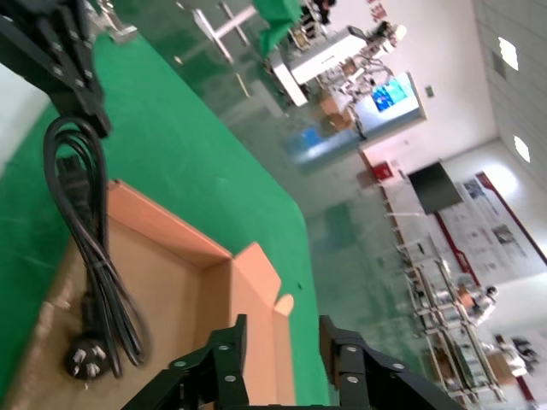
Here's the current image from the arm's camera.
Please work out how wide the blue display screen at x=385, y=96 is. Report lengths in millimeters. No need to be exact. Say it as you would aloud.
five hundred eight millimetres
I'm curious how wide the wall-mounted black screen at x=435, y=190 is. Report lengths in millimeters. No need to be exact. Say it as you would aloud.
five hundred fifty-six millimetres
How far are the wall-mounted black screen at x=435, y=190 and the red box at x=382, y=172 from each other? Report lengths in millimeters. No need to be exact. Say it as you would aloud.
one thousand fifty-two millimetres
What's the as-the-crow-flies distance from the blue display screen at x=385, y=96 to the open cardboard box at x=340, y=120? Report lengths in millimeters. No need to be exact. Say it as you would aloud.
eight hundred sixty-seven millimetres
